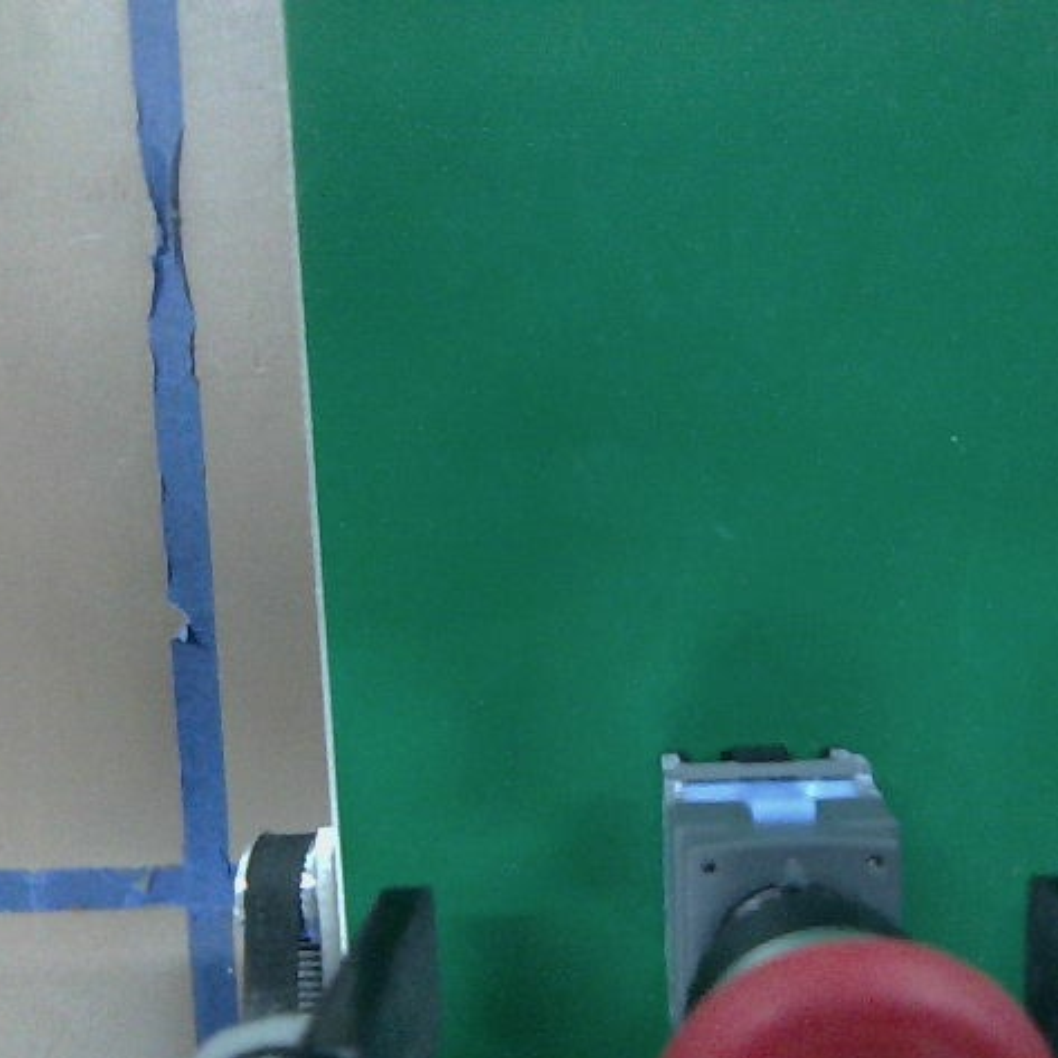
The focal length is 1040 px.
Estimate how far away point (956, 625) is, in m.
0.160
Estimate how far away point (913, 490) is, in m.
0.158
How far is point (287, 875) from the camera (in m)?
0.193
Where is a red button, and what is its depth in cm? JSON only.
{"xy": [860, 1005], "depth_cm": 11.1}
